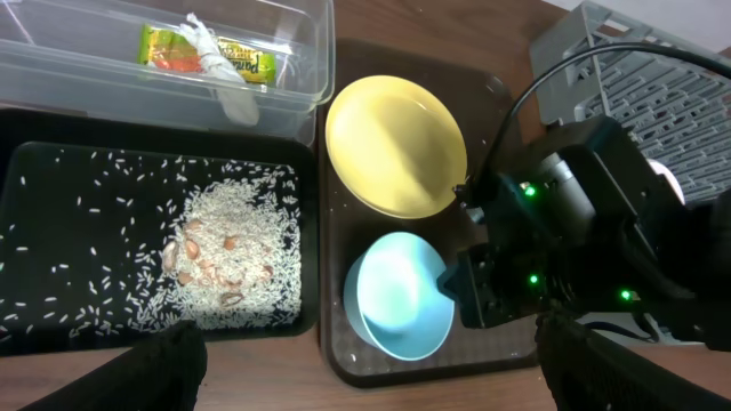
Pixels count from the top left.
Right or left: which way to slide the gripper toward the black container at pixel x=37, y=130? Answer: Hmm, left.
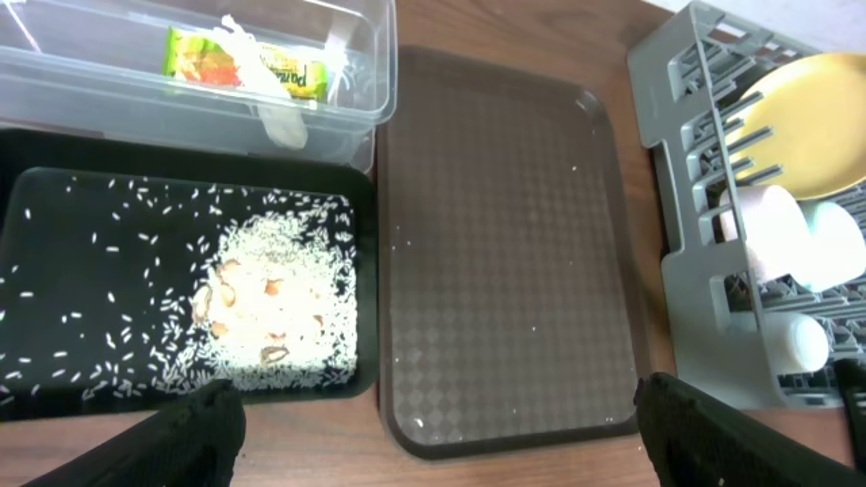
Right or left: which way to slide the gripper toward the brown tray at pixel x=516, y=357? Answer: Hmm, right.
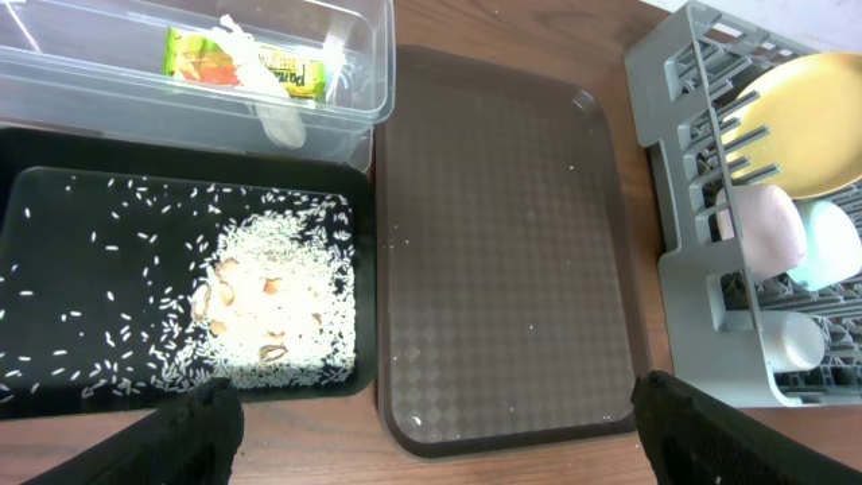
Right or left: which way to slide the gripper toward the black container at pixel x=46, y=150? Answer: Hmm, left.
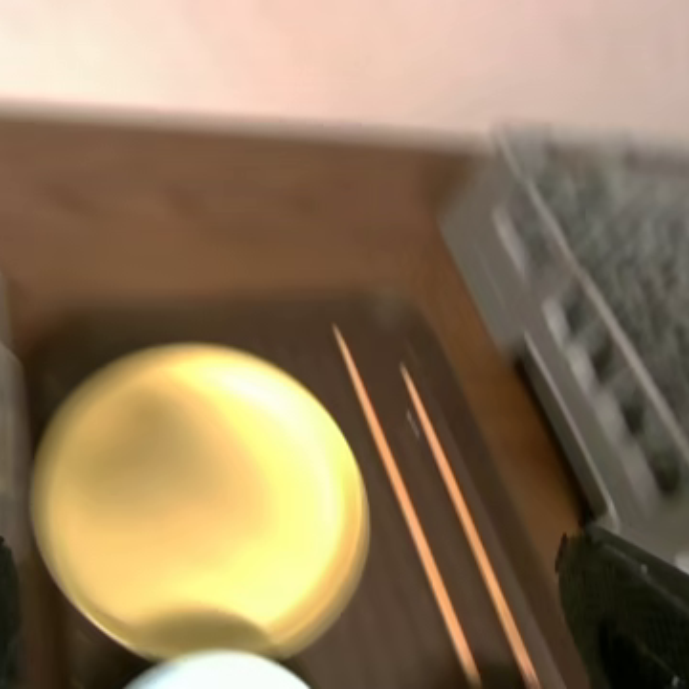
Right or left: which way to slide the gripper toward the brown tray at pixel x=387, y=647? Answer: Hmm, right.
